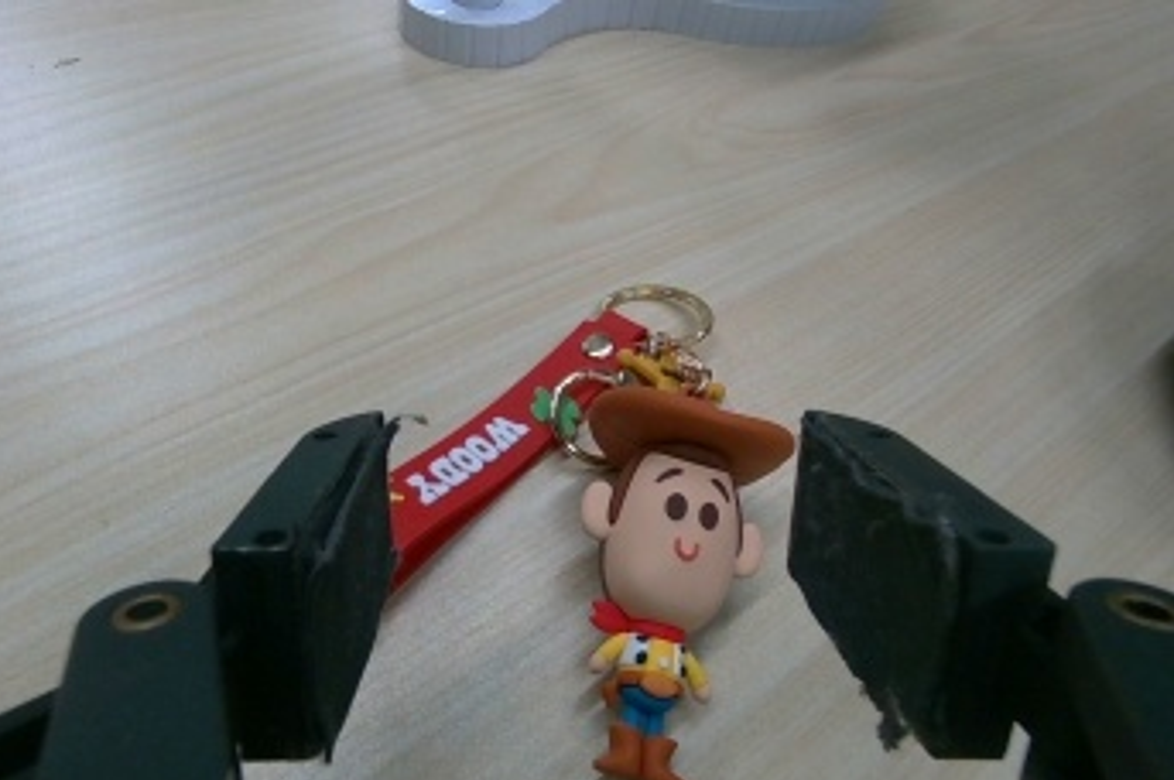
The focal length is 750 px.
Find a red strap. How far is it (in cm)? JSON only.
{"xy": [456, 477], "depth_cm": 15.1}
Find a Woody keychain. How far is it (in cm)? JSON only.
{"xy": [682, 453], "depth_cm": 14.0}
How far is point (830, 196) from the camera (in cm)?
24.3
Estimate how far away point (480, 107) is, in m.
0.254
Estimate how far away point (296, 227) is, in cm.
20.5
